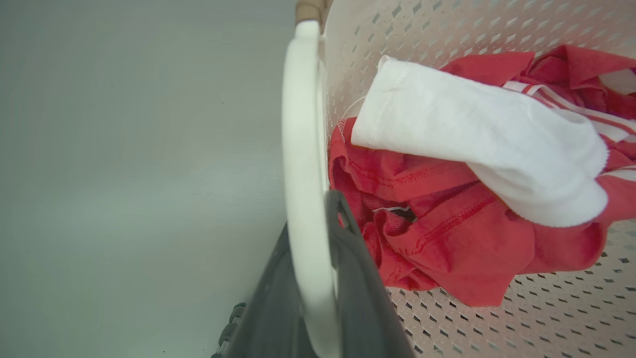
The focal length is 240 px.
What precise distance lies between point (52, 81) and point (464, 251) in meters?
0.515

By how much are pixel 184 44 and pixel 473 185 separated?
0.391 meters

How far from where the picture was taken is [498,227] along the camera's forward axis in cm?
14.7

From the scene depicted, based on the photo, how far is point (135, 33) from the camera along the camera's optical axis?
32.2 centimetres

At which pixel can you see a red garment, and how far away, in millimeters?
[437,248], 159 millimeters

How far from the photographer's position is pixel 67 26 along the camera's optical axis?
1.013ft

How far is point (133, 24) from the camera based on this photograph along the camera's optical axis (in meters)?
0.322

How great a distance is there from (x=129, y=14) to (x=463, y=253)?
0.488 metres

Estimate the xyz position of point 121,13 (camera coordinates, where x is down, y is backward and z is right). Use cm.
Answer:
(-24.5, -32.1, -27.6)

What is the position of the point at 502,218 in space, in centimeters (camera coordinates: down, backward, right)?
(1.8, -14.6, 11.3)

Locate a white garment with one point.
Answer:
(472, 130)

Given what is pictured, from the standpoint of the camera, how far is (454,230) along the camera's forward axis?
6.01 inches

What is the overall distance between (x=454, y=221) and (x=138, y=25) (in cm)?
45.3

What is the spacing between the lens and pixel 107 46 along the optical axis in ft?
1.040

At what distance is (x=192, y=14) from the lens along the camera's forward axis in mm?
332

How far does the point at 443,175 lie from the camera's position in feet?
0.473
